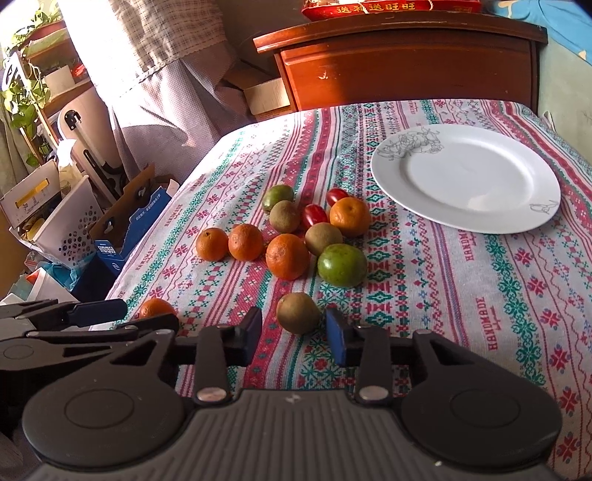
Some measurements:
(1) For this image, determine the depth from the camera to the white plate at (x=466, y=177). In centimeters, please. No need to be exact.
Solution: 22
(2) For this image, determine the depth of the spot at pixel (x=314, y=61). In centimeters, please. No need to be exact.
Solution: 37
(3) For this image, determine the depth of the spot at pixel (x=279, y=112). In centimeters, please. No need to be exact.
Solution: 59
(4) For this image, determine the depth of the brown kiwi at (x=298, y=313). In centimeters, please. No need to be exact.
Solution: 16
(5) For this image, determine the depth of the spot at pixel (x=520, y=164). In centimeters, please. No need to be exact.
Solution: 20
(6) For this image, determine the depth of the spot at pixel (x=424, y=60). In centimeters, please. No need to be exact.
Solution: 31
